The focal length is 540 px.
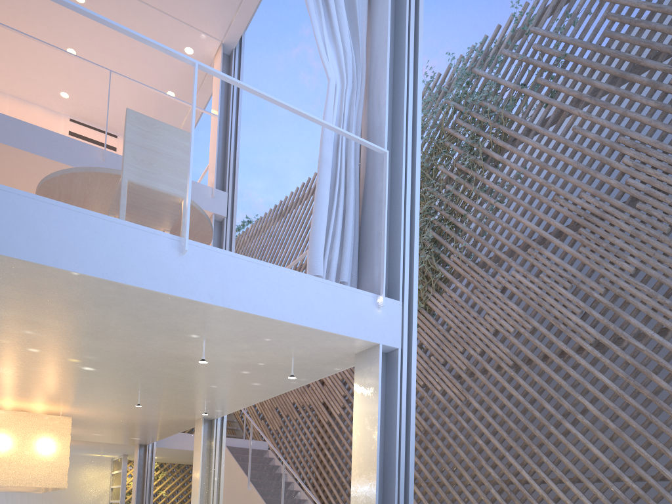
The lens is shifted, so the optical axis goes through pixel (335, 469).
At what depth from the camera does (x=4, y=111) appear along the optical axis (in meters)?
4.07

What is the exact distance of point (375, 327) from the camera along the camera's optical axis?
70.4 inches

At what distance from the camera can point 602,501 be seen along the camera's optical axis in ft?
9.71

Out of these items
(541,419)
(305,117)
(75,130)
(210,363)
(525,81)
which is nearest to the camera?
(305,117)

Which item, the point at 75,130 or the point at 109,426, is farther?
the point at 75,130

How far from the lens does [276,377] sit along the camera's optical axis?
7.55 feet

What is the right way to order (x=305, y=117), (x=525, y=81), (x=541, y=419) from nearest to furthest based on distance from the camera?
(x=305, y=117), (x=541, y=419), (x=525, y=81)

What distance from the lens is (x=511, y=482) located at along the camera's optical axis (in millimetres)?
3507

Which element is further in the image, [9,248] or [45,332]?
[45,332]

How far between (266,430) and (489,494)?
244 cm

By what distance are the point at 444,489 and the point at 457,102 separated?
3449mm

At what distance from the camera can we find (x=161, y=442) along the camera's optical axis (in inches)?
206

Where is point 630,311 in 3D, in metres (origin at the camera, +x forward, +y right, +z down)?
(4.17, 2.27, -1.22)

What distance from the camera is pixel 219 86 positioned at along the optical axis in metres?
3.55

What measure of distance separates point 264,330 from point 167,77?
3.37 m

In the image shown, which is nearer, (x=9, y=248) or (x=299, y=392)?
(x=9, y=248)

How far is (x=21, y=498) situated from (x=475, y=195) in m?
5.56

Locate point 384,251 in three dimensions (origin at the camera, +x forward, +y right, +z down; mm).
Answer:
(1791, 160, -723)

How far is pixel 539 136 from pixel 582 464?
7.93 ft

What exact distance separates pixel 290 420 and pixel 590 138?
346 cm

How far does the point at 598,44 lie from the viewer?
324 centimetres

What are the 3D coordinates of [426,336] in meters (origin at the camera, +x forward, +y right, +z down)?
(4.09, 0.68, -1.00)

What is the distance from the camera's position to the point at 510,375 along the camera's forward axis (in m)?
3.48
